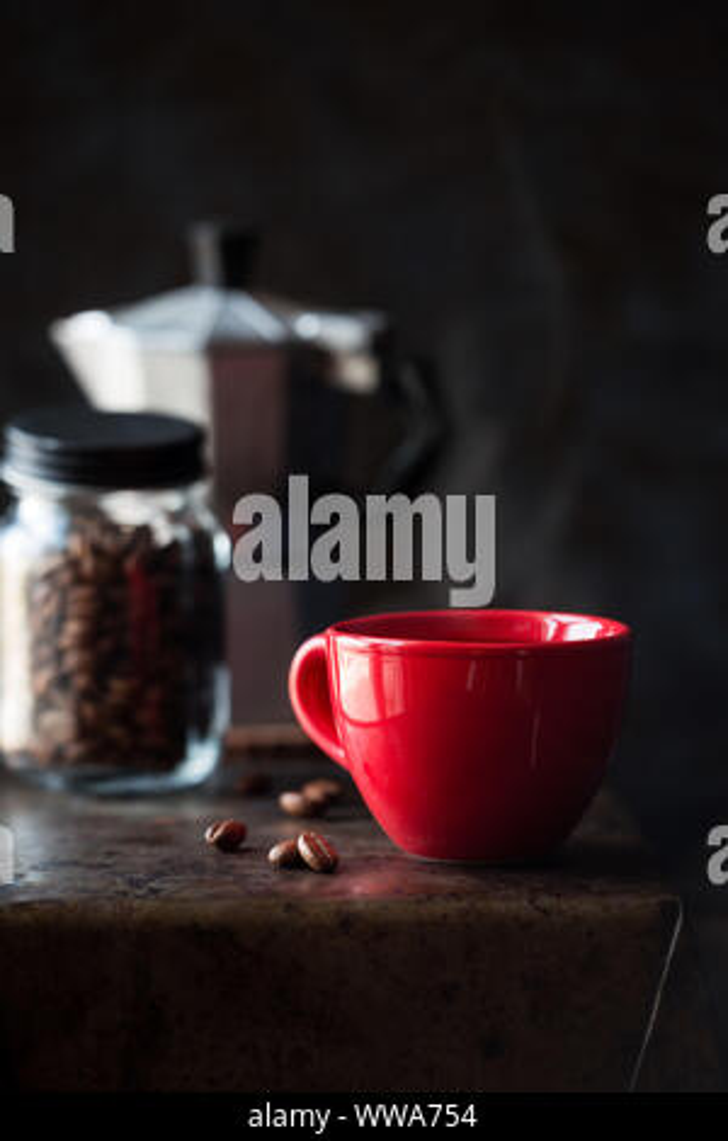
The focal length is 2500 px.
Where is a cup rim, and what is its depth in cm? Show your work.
Location: (471, 646)
Opposite edges: (328, 632), (632, 634)
Span in pixels = √((632 - 328)² + (634 - 632)²) = 304 px
True span ≈ 7.7 cm
Depth = focal length × true span / span in pixels = 2500 × 7.7 / 304 = 63.3 cm
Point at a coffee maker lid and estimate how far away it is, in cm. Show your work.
Location: (222, 309)
Opposite edges: (57, 321), (387, 319)
Span in pixels = √((387 - 57)² + (321 - 319)²) = 330 px
True span ≈ 11.6 cm
Depth = focal length × true span / span in pixels = 2500 × 11.6 / 330 = 87.9 cm
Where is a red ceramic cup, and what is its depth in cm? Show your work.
Location: (469, 722)
Opposite edges: (294, 707), (615, 736)
Span in pixels = √((615 - 294)² + (736 - 707)²) = 322 px
True span ≈ 7.9 cm
Depth = focal length × true span / span in pixels = 2500 × 7.9 / 322 = 61.3 cm
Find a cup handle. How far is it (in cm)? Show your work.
Location: (314, 697)
Opposite edges: (304, 642), (338, 763)
Span in pixels = √((338 - 304)² + (763 - 642)²) = 126 px
True span ≈ 3.3 cm
Depth = focal length × true span / span in pixels = 2500 × 3.3 / 126 = 65.5 cm
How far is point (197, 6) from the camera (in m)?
1.077
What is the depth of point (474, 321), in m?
1.103
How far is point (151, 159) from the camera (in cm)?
109.4
